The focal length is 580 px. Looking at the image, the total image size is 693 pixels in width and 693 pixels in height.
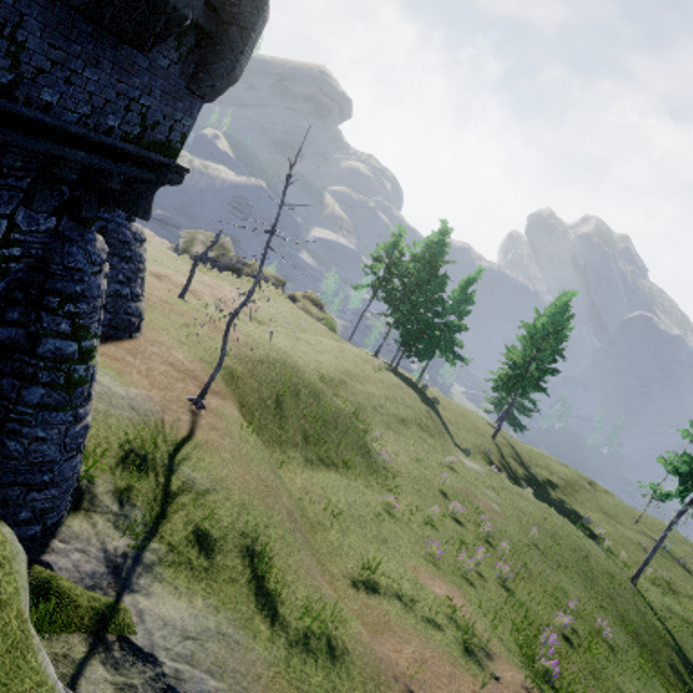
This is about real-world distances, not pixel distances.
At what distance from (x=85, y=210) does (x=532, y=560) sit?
2368cm

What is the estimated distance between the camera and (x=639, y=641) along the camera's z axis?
27316mm

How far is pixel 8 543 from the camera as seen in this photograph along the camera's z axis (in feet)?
26.5

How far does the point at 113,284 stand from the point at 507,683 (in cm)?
1510

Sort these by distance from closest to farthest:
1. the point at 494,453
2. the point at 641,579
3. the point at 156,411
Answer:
the point at 156,411, the point at 641,579, the point at 494,453

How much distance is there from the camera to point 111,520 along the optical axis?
11522 mm

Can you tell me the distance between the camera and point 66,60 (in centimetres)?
622

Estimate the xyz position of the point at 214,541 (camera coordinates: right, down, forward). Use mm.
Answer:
(-2742, 3888, 12710)

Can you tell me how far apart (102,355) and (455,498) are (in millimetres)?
16906

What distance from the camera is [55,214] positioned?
8.31 m

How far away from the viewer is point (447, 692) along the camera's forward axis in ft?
43.9

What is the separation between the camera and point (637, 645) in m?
27.0

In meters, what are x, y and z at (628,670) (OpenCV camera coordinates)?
(10.20, 11.42, 23.21)

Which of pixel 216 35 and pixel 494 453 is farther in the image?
pixel 494 453

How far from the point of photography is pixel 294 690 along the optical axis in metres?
10.8

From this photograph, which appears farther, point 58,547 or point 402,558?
point 402,558

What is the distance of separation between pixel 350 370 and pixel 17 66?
102ft

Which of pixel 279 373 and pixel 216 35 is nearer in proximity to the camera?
pixel 216 35

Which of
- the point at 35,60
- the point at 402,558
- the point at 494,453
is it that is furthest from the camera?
the point at 494,453

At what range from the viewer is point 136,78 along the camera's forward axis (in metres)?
7.41

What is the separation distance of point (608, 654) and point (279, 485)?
1350 cm

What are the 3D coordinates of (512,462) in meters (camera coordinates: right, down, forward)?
(12.71, 8.41, 46.47)

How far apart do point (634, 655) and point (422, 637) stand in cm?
1349
